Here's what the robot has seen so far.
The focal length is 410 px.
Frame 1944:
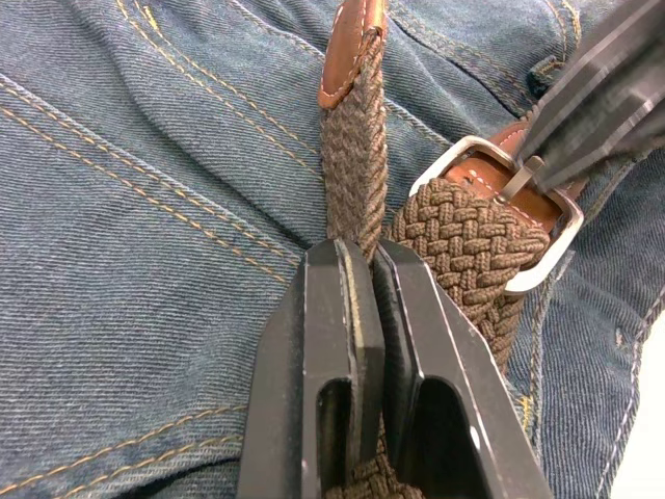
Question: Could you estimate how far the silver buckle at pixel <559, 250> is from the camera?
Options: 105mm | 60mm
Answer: 105mm

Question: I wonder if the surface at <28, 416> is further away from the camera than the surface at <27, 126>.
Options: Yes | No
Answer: No

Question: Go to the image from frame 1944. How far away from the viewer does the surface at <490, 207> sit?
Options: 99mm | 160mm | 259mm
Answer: 99mm

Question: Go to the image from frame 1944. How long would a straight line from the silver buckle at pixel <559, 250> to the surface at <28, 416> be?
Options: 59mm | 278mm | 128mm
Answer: 128mm

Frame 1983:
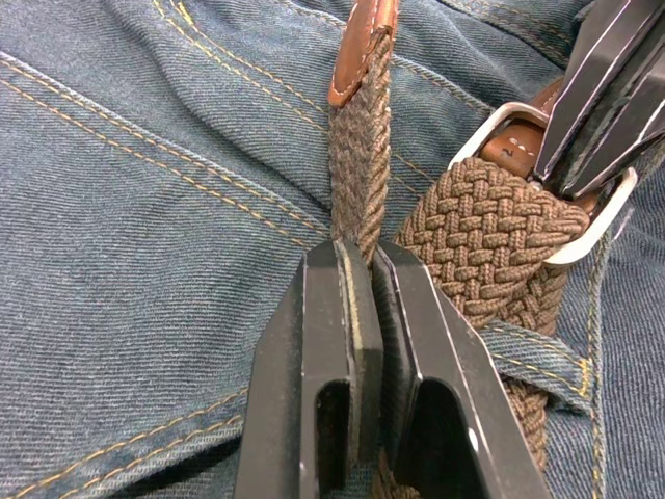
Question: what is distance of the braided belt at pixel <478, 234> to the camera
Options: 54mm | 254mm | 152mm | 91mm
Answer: 91mm

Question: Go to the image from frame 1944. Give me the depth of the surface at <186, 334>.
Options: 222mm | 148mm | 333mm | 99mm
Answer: 99mm

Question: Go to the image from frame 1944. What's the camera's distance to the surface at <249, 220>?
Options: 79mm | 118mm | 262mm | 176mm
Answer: 118mm

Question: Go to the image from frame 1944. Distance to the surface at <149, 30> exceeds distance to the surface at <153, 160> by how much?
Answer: 24mm

